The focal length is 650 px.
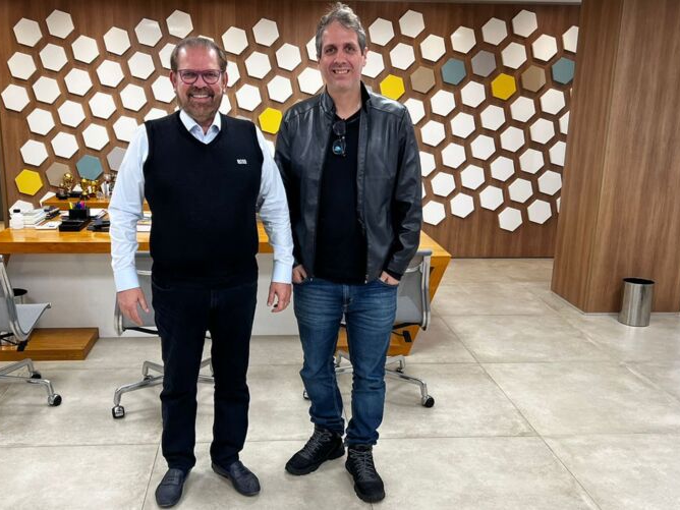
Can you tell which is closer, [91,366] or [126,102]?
[91,366]

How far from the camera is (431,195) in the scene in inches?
257

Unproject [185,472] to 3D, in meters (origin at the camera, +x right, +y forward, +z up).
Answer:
(-0.58, 2.40, -0.82)

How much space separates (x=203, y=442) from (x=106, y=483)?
456mm

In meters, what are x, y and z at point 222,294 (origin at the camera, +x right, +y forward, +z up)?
(-0.40, 2.17, -0.13)

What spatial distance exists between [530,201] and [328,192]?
4.85 metres

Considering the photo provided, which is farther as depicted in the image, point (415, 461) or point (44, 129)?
point (44, 129)

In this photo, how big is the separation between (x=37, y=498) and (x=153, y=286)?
0.95m

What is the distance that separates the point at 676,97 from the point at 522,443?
2941 mm

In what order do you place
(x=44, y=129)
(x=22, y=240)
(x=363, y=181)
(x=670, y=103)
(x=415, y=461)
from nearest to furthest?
(x=363, y=181)
(x=415, y=461)
(x=22, y=240)
(x=670, y=103)
(x=44, y=129)

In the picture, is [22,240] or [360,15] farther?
[360,15]

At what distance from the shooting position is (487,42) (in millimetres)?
6264

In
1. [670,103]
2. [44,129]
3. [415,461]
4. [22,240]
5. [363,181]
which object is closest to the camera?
[363,181]

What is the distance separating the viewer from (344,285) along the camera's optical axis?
232cm

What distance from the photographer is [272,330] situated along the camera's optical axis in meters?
4.14

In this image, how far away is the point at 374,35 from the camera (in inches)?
240

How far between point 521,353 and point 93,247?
8.56 ft

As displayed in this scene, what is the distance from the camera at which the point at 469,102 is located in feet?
20.9

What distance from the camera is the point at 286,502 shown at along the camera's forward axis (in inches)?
94.7

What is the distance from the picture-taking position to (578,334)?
4433 millimetres

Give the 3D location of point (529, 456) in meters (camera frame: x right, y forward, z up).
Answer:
(0.80, 2.82, -0.86)

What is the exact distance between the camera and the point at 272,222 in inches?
88.9

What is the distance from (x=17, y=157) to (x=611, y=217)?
16.8 ft
